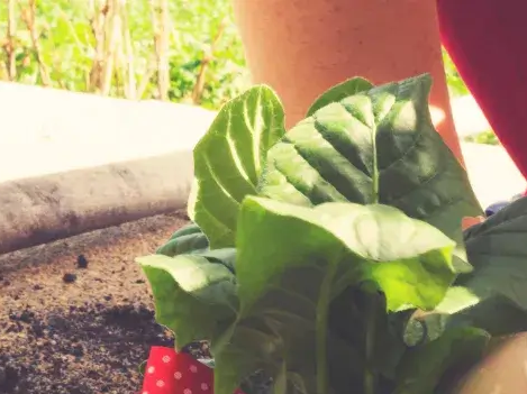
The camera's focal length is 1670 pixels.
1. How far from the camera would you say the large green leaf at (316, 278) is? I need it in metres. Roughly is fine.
0.52 metres
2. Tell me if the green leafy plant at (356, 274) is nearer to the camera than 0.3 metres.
No
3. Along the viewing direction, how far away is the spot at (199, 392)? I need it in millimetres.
590 millimetres
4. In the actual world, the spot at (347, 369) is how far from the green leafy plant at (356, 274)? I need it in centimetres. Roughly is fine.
5 centimetres
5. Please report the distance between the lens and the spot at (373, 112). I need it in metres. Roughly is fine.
0.53 metres
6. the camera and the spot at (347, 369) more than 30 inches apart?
No
